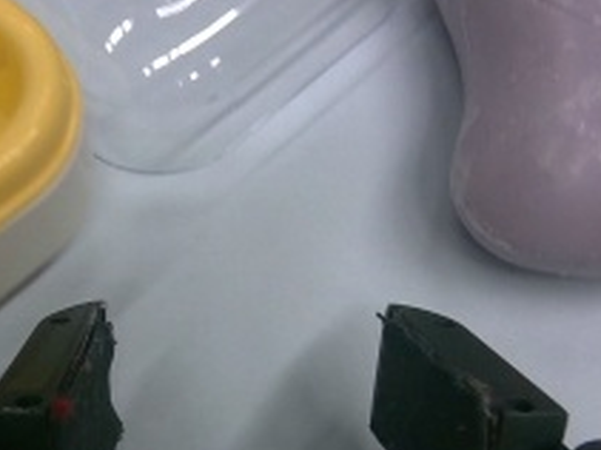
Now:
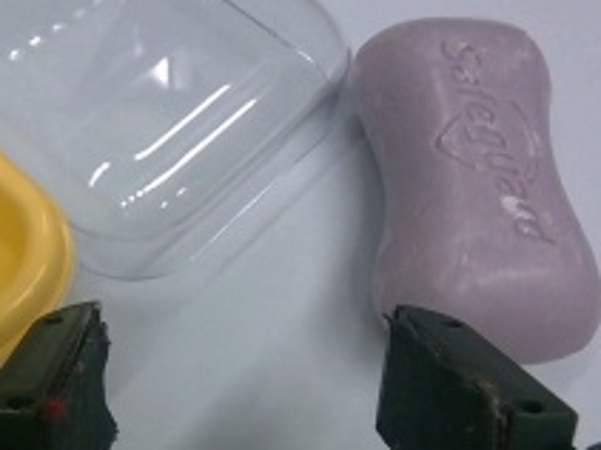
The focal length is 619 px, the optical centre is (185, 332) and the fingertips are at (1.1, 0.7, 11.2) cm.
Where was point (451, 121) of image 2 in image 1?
out of view
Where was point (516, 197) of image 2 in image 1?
out of view
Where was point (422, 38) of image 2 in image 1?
out of view
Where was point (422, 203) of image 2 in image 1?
[523, 66]
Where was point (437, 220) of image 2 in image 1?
[543, 82]
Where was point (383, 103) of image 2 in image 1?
out of view
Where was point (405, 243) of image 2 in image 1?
[499, 115]
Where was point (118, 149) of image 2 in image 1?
[142, 2]
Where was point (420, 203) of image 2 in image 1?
[520, 66]
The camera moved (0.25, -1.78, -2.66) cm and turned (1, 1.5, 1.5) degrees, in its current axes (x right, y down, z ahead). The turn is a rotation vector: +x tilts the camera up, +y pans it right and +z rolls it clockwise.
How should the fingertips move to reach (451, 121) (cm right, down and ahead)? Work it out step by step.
In image 1: out of view, so can't triangulate
Depth by eye ≈ 14.1 cm
Right of the camera = (x − centre x) × depth / focal length = (451 − 185) × 14.1 / 619 = 6.1 cm
Down from the camera = (y − centre y) × depth / focal length = (121 − 332) × 14.1 / 619 = -4.8 cm
Offset = (right, down, depth) − fingertips = (6.1, -4.8, 14.1) − (1.1, 0.7, 11.2) = (5.0, -5.5, 2.9) cm
Is that point where the fingertips would close? no
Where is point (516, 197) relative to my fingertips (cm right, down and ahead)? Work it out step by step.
In image 1: out of view, so can't triangulate
Depth by eye ≈ 13.3 cm
Right of the camera = (x − centre x) × depth / focal length = (516 − 185) × 13.3 / 619 = 7.1 cm
Down from the camera = (y − centre y) × depth / focal length = (197 − 332) × 13.3 / 619 = -2.9 cm
Offset = (right, down, depth) − fingertips = (7.1, -2.9, 13.3) − (1.1, 0.7, 11.2) = (6.0, -3.6, 2.1) cm
Is that point where the fingertips would close? no
